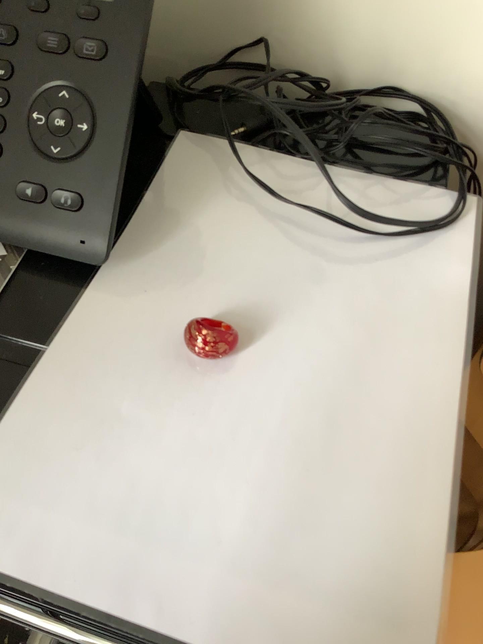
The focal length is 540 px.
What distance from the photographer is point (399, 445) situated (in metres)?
0.25

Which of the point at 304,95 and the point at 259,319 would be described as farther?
the point at 304,95

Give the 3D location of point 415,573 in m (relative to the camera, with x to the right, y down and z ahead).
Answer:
(0.07, 0.11, 0.22)

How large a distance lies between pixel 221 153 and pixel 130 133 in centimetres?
7

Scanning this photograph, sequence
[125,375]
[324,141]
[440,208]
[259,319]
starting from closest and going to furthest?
[125,375] → [259,319] → [440,208] → [324,141]

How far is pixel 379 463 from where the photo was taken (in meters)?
0.25

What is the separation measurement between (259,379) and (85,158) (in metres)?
0.16

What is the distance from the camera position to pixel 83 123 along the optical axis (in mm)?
297

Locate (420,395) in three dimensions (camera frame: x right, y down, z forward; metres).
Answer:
(0.09, 0.04, 0.27)

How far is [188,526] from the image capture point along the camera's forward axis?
0.23 meters

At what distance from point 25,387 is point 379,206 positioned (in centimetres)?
24

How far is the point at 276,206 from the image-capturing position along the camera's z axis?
1.15 feet

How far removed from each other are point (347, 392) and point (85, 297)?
156 millimetres

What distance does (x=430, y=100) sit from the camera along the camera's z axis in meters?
0.41

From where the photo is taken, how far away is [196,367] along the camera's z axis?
0.92 ft

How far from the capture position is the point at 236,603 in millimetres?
217

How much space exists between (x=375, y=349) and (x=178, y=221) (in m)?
0.15

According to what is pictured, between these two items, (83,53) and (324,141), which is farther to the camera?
(324,141)

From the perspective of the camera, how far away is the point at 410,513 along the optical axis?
237 mm

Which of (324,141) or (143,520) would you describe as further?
(324,141)

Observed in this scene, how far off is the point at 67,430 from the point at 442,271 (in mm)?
226

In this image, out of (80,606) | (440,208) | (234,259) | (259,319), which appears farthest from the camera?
(440,208)

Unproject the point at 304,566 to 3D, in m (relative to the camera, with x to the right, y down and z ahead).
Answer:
(0.03, 0.10, 0.22)
